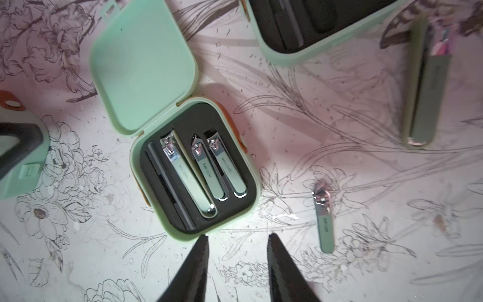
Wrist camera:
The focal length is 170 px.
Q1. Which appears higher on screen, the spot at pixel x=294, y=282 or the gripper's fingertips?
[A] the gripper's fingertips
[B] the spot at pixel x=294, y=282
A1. A

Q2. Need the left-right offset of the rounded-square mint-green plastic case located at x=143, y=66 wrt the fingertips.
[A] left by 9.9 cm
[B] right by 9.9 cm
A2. A

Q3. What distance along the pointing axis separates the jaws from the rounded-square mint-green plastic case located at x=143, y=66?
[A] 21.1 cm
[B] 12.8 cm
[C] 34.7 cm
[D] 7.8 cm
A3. B

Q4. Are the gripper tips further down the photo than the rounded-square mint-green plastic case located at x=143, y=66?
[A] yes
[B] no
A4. A

